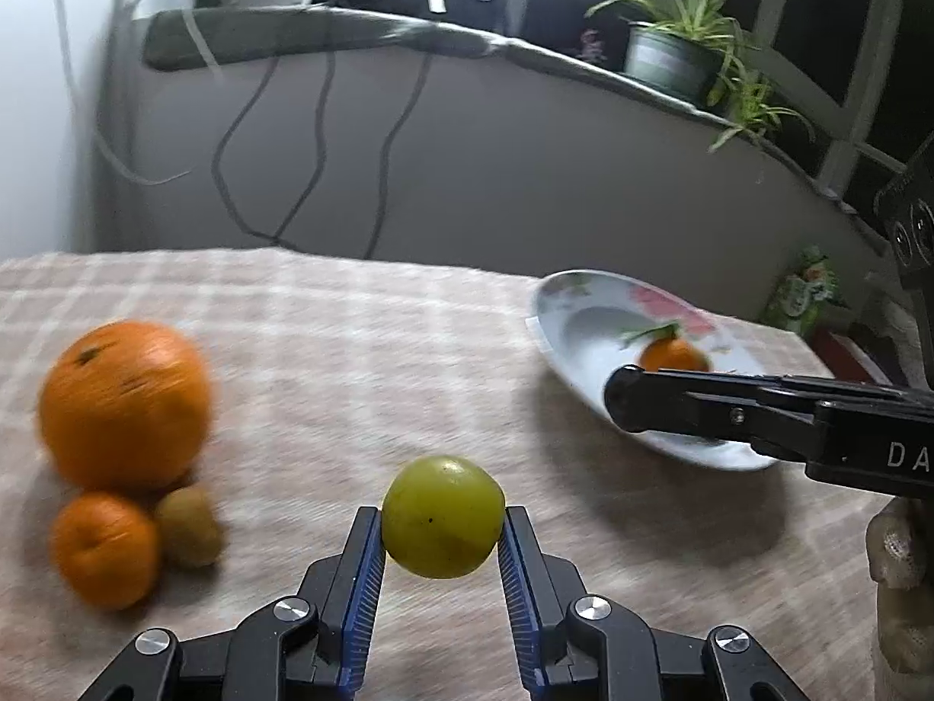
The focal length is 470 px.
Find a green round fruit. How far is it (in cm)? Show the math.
Position in the image: (442, 516)
Opposite edges: (381, 512), (503, 522)
Size in the image = √((503 - 381)² + (522 - 512)²) = 122 px
Real size ≈ 2.9 cm
Depth = focal length · real size / size in the image = 470 · 2.9 / 122 = 11.2 cm
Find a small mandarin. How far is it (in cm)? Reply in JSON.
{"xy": [105, 549], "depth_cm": 10.8}
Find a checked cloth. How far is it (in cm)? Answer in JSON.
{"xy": [330, 366], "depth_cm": 22.7}
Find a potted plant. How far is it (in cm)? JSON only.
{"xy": [676, 43], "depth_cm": 47.1}
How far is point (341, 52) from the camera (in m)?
0.400
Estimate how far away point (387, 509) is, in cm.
11.2
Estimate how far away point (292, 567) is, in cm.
14.7
